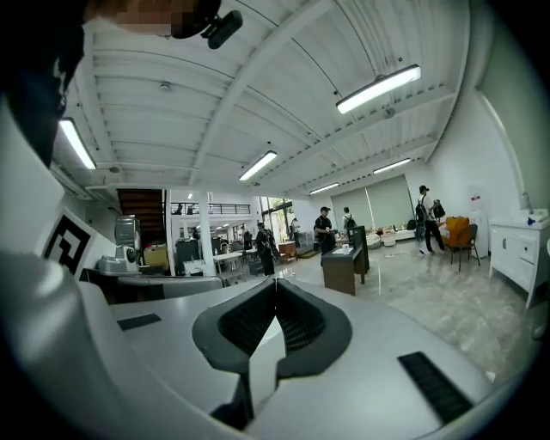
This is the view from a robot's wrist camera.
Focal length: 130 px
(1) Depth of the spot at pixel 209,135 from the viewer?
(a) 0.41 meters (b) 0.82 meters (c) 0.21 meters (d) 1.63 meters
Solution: (d) 1.63 meters
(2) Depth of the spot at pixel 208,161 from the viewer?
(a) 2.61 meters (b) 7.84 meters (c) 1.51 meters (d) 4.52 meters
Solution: (a) 2.61 meters
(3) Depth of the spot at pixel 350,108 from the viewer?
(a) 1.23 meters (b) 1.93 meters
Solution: (a) 1.23 meters
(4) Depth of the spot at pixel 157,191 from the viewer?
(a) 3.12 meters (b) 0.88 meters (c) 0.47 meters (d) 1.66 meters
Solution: (a) 3.12 meters
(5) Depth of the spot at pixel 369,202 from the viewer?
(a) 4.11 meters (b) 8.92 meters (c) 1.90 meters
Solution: (a) 4.11 meters
